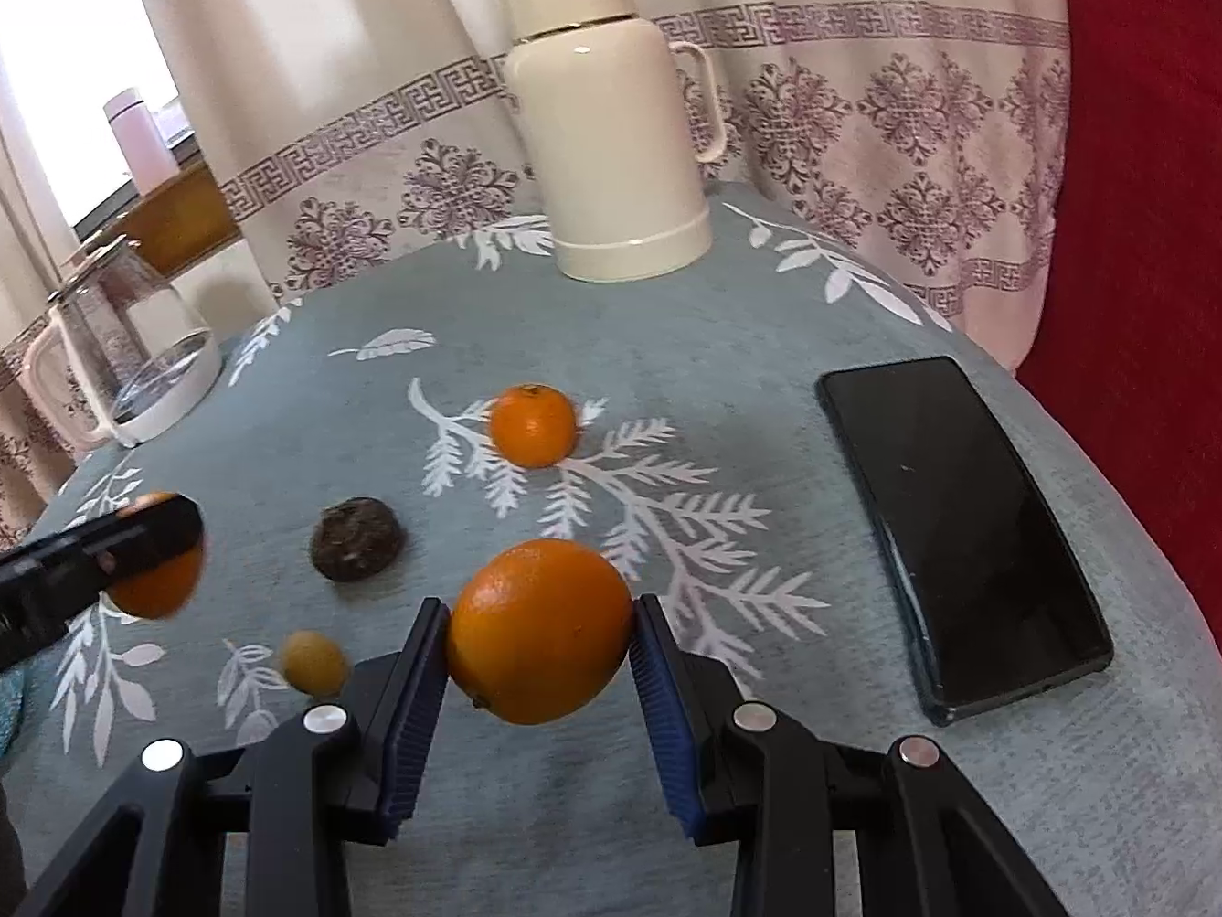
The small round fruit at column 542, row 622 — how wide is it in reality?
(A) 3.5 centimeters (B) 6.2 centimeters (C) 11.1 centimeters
(A)

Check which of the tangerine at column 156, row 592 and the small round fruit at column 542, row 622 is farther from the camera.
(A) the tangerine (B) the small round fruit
(A)

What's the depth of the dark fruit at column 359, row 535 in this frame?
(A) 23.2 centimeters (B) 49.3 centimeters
(A)

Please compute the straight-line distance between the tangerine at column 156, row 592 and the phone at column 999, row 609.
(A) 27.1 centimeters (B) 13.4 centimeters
(A)

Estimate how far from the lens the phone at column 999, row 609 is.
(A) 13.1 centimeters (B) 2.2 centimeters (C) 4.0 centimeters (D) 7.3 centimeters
(A)

